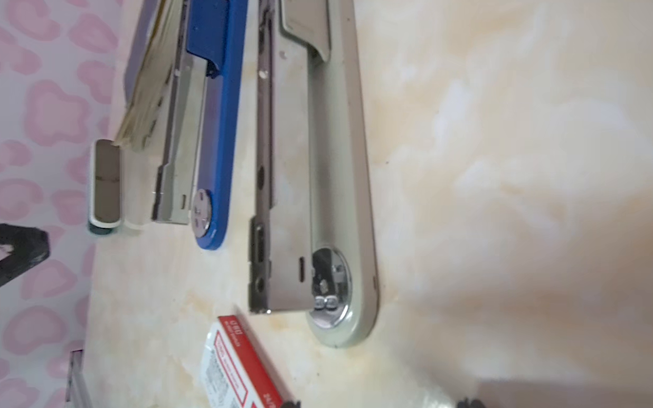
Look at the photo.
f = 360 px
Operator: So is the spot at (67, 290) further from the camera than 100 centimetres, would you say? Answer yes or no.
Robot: No.
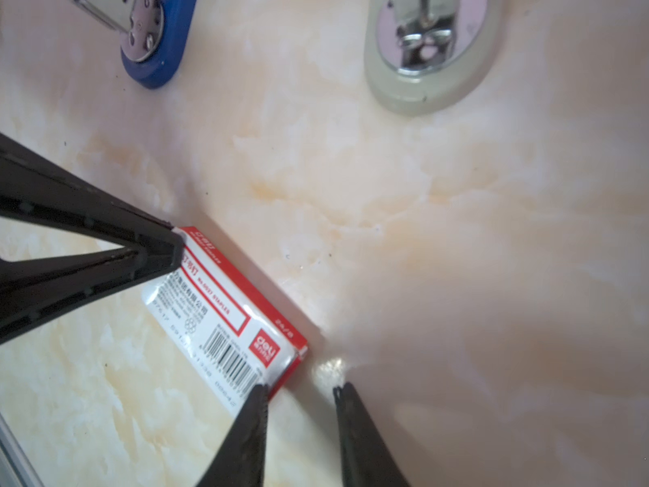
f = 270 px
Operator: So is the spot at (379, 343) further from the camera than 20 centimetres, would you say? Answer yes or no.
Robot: No.
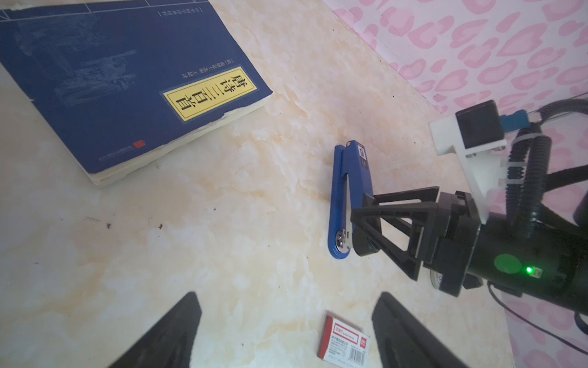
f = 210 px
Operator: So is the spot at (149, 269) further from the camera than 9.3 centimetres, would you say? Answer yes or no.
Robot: Yes.
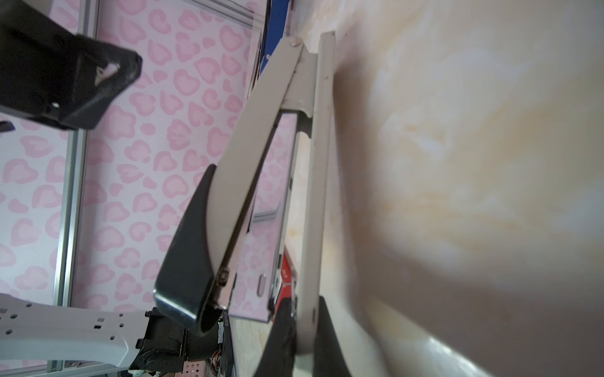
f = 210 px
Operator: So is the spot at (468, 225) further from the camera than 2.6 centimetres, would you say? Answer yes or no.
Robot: Yes.
